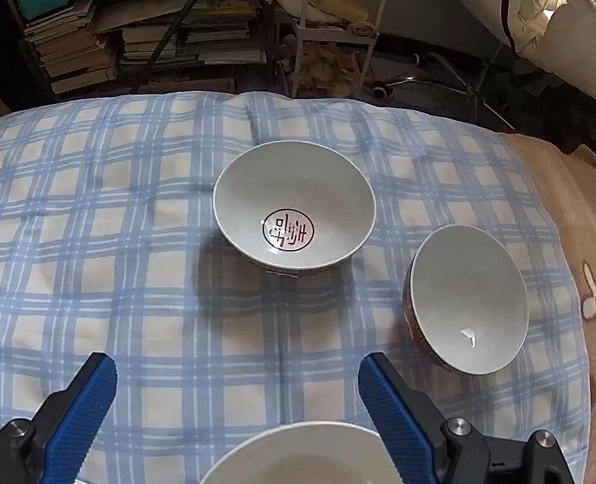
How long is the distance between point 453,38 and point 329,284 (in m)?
1.39

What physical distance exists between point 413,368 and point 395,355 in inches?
0.77

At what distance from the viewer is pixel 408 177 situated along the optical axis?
0.32m

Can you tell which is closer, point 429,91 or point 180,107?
point 180,107

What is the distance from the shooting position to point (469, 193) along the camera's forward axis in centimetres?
32.9

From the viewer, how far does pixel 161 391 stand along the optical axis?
201mm

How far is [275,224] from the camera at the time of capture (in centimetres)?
27.5

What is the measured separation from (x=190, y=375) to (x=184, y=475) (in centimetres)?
7.3

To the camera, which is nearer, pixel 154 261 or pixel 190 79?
pixel 154 261

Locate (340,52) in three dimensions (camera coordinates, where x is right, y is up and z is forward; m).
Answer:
(0.166, 0.633, 1.012)

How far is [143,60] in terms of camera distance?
78.8 cm

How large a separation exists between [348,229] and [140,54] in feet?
2.83

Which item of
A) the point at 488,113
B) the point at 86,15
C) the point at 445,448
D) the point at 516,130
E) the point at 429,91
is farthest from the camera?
the point at 429,91

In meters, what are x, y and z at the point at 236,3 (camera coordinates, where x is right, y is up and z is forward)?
(-0.136, 0.658, 0.754)

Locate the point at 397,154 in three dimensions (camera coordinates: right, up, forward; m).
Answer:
(0.104, 0.090, 0.333)

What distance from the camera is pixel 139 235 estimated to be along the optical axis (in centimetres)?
25.0

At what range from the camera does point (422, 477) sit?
0.206 feet

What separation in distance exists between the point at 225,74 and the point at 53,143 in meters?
0.75

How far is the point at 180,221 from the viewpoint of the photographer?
0.26 meters

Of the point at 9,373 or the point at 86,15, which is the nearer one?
the point at 9,373

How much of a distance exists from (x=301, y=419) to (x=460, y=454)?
17.1cm

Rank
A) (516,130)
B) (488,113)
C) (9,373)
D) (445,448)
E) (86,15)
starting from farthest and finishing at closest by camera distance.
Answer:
(488,113) > (516,130) > (86,15) > (9,373) > (445,448)

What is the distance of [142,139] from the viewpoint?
296 millimetres
